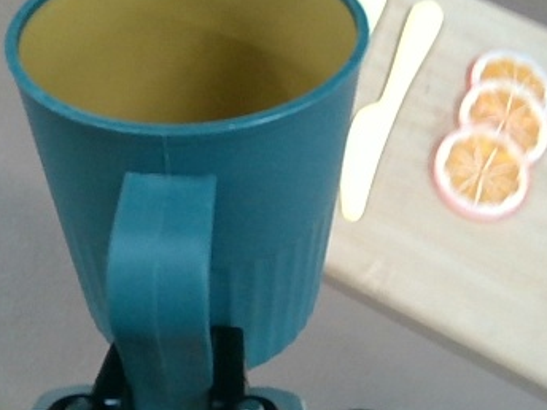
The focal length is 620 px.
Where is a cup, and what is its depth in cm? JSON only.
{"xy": [185, 75], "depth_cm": 18.8}
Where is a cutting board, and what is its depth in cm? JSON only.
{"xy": [538, 291], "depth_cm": 34.3}
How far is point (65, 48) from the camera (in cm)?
15.8
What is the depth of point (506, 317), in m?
0.334
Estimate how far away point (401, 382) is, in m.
0.328
